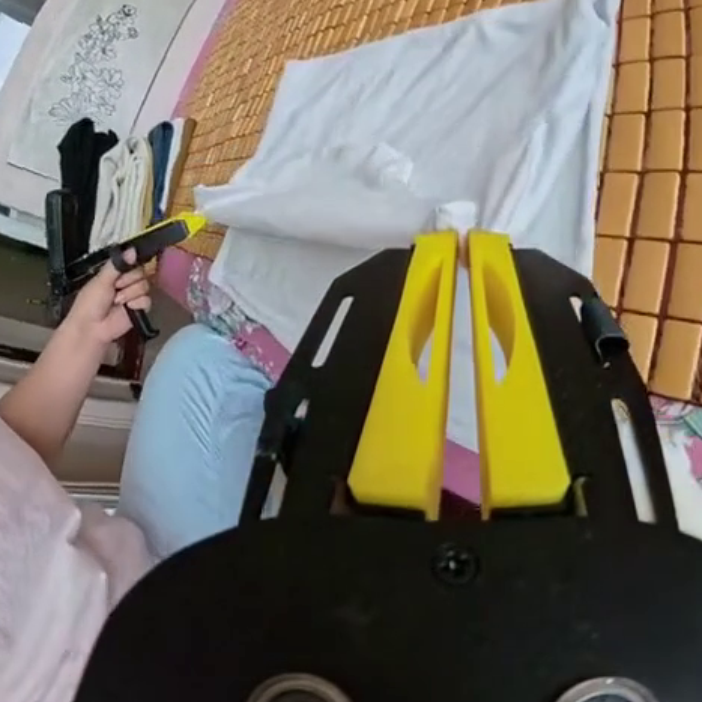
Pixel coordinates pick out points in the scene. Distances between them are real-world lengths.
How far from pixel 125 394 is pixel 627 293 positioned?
2.837 metres

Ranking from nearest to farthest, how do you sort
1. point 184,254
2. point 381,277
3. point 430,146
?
point 381,277, point 430,146, point 184,254

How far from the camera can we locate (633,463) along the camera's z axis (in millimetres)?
59

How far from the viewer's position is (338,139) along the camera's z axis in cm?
36.9

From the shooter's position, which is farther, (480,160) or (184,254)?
(184,254)

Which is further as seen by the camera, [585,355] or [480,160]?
[480,160]

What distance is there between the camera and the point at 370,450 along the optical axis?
7.1 cm

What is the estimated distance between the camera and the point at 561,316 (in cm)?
8.0

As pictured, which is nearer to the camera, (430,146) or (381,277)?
(381,277)

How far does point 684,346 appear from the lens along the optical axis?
151 millimetres

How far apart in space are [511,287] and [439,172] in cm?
21.2

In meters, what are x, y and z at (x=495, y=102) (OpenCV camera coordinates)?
(0.093, -0.166, 0.238)

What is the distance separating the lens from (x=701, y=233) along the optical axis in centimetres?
14.3

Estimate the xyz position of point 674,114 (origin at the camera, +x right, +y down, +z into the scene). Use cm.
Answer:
(16.4, -11.5, 14.8)

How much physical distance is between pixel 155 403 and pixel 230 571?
1.689 ft

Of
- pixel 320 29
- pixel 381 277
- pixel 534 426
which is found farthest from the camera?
pixel 320 29

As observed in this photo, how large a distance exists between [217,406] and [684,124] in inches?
20.41

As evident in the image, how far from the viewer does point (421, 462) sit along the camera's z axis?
6.8cm

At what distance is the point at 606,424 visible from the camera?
6.3 cm

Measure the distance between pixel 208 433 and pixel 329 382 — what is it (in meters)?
0.444

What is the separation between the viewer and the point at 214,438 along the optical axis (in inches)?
19.05

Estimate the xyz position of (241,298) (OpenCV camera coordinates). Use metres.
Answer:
(-0.123, -0.054, 0.469)

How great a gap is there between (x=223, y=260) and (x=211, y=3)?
1050 mm
